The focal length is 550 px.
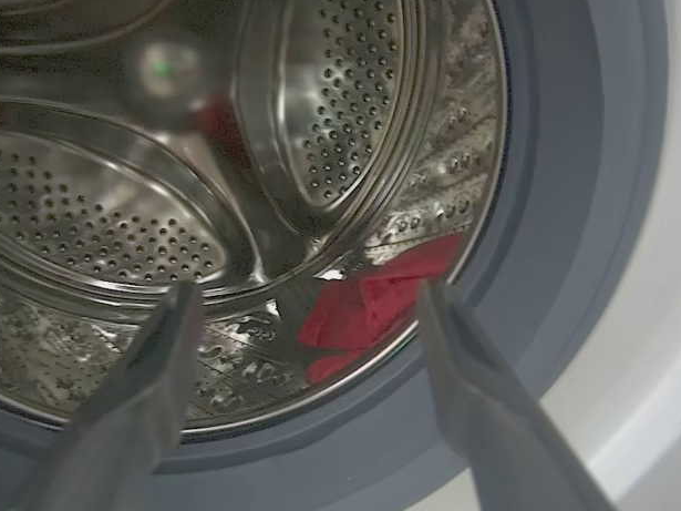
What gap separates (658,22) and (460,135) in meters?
0.356

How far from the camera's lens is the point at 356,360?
1.174 ft

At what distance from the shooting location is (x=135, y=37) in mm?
484

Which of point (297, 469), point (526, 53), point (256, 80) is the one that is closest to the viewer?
point (526, 53)

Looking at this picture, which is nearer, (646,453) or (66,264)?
(646,453)

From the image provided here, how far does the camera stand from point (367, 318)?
417 mm

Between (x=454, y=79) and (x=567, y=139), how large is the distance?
34.9 centimetres

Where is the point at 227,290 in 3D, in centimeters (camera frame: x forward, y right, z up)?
(64.7, -13.5, -4.3)

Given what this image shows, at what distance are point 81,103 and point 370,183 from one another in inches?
12.29

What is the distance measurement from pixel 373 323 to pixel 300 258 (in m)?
0.259

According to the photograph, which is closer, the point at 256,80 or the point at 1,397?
the point at 1,397

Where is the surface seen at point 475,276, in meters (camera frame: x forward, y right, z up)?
(0.304, 0.074, -0.012)

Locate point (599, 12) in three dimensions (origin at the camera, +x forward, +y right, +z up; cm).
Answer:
(18.3, 8.6, 8.0)

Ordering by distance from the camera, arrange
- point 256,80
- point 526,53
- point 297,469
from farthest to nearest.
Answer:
point 256,80 > point 297,469 > point 526,53

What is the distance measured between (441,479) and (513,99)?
190 millimetres

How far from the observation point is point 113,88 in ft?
1.636

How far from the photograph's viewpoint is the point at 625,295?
257 millimetres

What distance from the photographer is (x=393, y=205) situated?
2.033 feet

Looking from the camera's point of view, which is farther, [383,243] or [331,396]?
[383,243]

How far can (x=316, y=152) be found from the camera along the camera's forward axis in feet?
1.990

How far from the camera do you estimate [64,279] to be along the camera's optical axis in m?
0.578

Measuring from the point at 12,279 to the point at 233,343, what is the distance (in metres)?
0.233

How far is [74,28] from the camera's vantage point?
0.463 m
